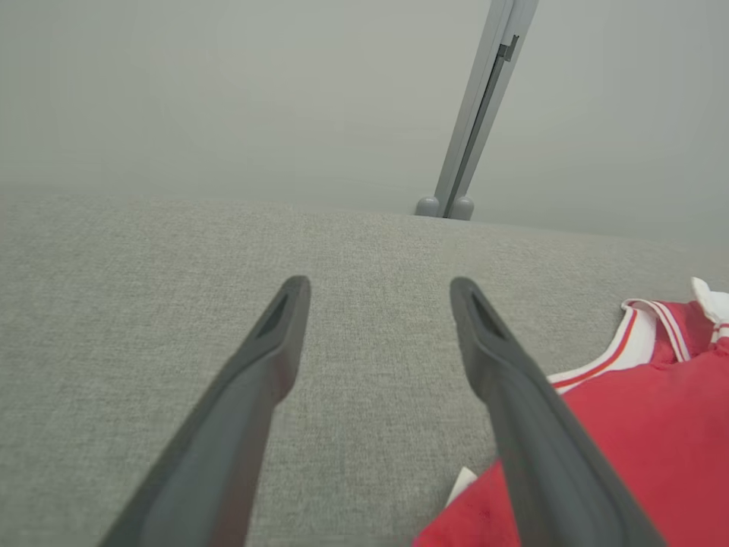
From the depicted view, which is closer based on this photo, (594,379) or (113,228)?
(594,379)

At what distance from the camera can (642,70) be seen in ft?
1.716

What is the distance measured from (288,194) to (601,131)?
536 mm

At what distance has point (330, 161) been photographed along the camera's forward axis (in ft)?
1.957

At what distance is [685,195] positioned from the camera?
2.181ft

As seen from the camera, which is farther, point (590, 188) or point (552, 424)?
point (590, 188)

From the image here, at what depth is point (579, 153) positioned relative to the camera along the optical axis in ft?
2.009

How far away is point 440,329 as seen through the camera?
225 mm

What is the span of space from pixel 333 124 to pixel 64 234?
390 mm

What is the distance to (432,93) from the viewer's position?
1.758 feet

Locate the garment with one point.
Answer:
(704, 433)

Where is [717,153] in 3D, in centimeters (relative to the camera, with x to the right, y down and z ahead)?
(64.1, -21.9, 60.8)

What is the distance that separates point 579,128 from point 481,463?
2.002 feet

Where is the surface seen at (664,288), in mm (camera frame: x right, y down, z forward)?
(255, 13, 296)

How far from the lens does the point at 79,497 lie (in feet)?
0.465

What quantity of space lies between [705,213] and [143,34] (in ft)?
3.330

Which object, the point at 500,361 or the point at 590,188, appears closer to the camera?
the point at 500,361

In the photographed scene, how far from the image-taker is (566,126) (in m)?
0.582
